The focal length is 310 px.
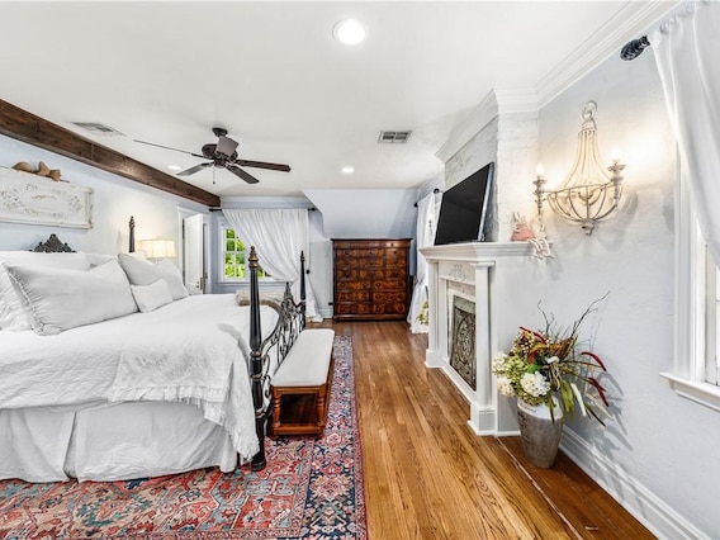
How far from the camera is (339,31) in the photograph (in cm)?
153

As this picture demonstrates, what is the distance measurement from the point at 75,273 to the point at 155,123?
140 cm

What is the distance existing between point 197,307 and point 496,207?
8.41ft

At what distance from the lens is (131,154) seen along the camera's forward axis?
134 inches

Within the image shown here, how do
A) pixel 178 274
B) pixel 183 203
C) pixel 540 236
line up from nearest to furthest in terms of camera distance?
pixel 540 236 < pixel 178 274 < pixel 183 203

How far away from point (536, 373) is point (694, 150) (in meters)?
1.23

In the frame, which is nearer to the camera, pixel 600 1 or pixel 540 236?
pixel 600 1

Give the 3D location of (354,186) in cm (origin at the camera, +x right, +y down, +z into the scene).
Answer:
(-9, -131, 484)

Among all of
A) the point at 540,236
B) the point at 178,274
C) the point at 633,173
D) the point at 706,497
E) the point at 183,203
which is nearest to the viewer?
the point at 706,497

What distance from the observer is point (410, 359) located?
12.0ft

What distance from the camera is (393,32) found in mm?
1554

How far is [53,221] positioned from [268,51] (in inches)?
103

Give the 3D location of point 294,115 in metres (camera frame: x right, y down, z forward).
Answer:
(-0.53, -1.26, 2.49)

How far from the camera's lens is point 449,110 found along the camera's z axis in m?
2.43

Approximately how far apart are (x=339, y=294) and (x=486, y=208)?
3.68 meters

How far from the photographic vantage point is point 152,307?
2558 millimetres

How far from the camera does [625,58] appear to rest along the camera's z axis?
4.60ft

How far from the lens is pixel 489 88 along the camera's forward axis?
82.9 inches

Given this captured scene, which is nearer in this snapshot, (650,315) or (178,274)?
(650,315)

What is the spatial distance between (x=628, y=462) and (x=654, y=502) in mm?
173

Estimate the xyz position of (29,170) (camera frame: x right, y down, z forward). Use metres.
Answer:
(-2.80, -0.84, 2.54)

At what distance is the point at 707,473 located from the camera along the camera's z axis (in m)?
1.21
